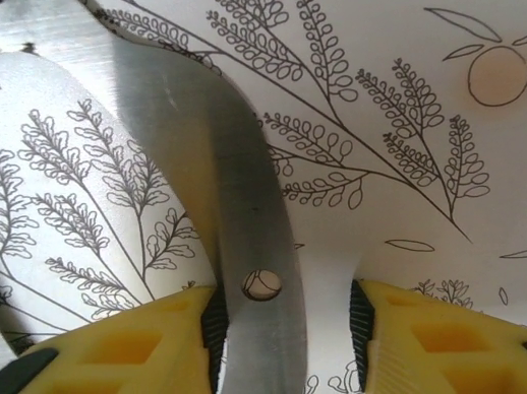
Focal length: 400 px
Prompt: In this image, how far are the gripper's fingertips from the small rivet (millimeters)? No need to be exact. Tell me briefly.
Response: 8 mm in a straight line.

